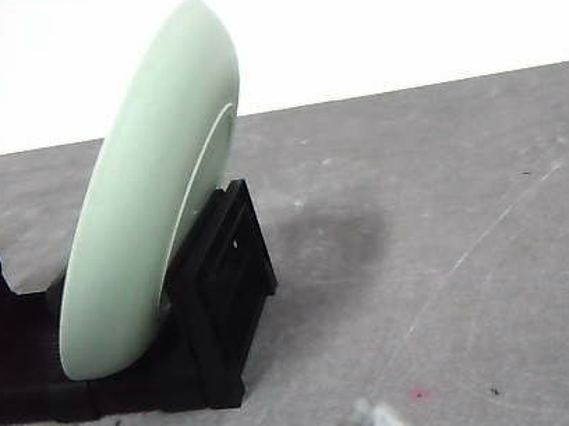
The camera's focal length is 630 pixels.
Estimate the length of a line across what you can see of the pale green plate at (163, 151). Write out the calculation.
True span ≈ 17.4 cm
Edge pixels: (69, 376), (222, 26)
Span in pixels = √((222 - 69)² + (376 - 26)²) = 382 px
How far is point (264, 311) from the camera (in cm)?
39.8
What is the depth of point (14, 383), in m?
0.37
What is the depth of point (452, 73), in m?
0.73
